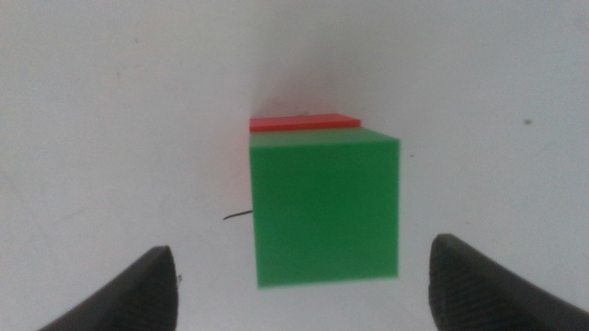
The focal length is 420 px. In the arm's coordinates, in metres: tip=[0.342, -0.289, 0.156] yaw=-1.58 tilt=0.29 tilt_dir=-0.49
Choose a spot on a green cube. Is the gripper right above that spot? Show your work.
Green cube: at (326, 170)
Spot straight below the gripper: (300, 242)
Error right in the image ≈ 0.010 m
Error up in the image ≈ 0.025 m
Image right, in the arm's axes = (cos(yaw), sin(yaw)) = (cos(-1.58), sin(-1.58)) = (-0.009, -1.000)
Image up, in the arm's axes = (-sin(yaw), cos(yaw)) = (1.000, -0.009)
Move = error right × image right + error up × image up = 0.010 × (-0.009, -1.000) + 0.025 × (1.000, -0.009) = (0.025, -0.010) m
New position = tip + move = (0.342, -0.289) + (0.025, -0.010) = (0.367, -0.299) m
Distance to move = √(0.025² + (-0.010)²) = 0.027 m
Lined up (within 0.02 m)? 0.027 ≥ 0.02, so no
